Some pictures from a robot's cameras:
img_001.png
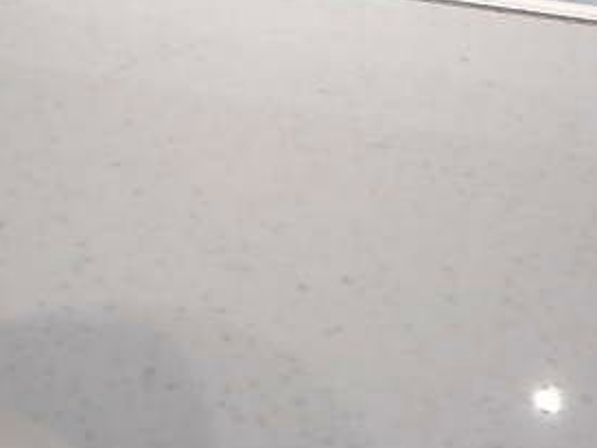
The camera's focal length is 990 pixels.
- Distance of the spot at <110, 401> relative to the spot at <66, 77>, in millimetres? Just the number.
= 104
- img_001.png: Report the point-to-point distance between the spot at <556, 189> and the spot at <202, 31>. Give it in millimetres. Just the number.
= 107
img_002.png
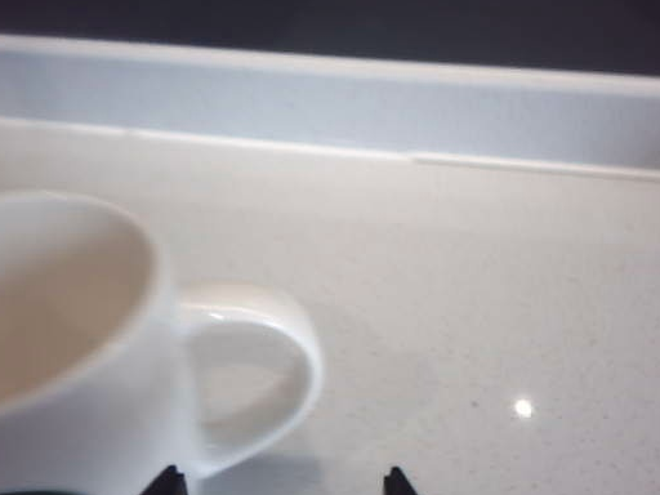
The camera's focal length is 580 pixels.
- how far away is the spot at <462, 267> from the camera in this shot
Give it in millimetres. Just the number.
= 290
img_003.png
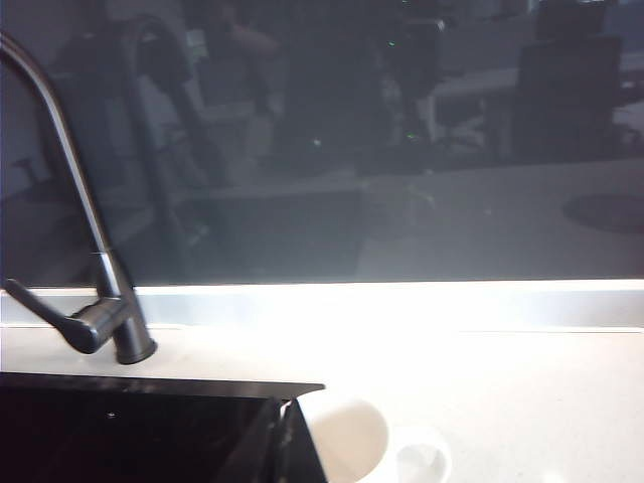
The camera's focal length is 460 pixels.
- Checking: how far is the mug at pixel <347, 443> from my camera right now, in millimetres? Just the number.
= 327
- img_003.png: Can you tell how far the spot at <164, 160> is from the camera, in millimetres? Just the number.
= 537
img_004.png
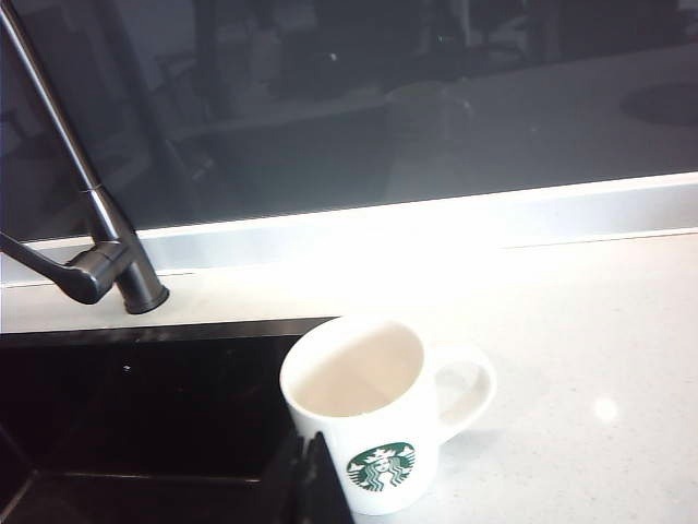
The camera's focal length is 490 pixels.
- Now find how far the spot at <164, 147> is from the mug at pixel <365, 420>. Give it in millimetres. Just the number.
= 406
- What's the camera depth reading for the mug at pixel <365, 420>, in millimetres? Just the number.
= 249
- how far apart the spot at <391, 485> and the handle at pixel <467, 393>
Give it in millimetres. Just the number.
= 93
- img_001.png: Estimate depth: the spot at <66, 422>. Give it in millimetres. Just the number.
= 182
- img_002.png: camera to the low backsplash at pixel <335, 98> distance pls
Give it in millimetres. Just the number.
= 366
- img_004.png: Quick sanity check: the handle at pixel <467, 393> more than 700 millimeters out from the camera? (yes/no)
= No
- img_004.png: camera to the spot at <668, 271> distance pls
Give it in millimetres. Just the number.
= 429
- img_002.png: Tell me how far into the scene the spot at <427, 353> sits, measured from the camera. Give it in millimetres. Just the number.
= 245
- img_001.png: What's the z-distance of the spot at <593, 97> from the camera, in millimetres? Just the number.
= 270
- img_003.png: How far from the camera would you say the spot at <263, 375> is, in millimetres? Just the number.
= 501
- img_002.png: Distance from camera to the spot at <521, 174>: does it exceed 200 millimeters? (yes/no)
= Yes
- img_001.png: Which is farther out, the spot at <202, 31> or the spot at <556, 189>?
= spot at <202, 31>
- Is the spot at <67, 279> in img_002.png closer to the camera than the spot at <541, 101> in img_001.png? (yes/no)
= Yes
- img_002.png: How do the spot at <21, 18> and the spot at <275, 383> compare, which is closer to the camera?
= spot at <275, 383>
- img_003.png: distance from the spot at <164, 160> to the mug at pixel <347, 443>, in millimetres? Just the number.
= 377
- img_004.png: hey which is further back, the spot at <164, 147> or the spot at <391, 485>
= spot at <164, 147>
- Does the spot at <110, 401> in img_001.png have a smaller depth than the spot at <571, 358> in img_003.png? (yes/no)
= Yes
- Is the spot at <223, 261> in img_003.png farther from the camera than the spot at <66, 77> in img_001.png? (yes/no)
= Yes
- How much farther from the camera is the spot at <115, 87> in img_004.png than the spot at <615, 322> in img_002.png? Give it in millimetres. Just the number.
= 246
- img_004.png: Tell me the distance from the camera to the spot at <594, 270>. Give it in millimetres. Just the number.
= 452
